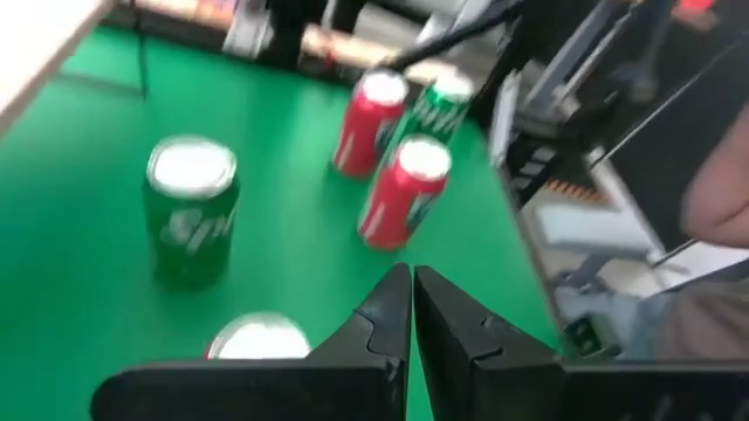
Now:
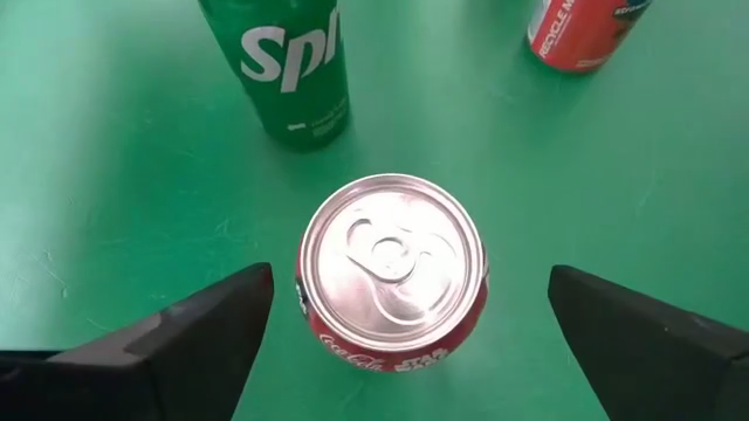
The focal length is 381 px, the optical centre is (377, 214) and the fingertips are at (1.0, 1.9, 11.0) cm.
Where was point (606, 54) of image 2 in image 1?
[405, 238]
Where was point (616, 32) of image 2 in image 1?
[408, 228]
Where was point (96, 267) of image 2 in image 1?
out of view
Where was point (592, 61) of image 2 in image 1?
[397, 242]
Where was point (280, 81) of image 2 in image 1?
[186, 244]
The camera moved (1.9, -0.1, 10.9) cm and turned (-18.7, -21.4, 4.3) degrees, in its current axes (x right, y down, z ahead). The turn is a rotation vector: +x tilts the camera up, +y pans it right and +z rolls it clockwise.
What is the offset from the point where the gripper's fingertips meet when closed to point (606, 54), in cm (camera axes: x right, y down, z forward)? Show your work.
Same point in image 1: (405, 238)
Lens distortion: too large to triangulate
Estimated depth ~ 26.2 cm
Right of the camera ~ 16.0 cm
Down from the camera ~ -11.2 cm
Offset = (right, down, depth) - fingertips = (16.0, -11.2, 26.2) - (1.0, 1.9, 11.0) = (15.0, -13.1, 15.2) cm
Between the fingers? no
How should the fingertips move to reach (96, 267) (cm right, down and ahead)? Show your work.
Same point in image 1: out of view, so can't triangulate
Estimated depth ~ 23.9 cm
Right of the camera ~ -17.9 cm
Down from the camera ~ 3.4 cm
Offset = (right, down, depth) - fingertips = (-17.9, 3.4, 23.9) - (1.0, 1.9, 11.0) = (-18.9, 1.5, 12.9) cm
Between the fingers? no
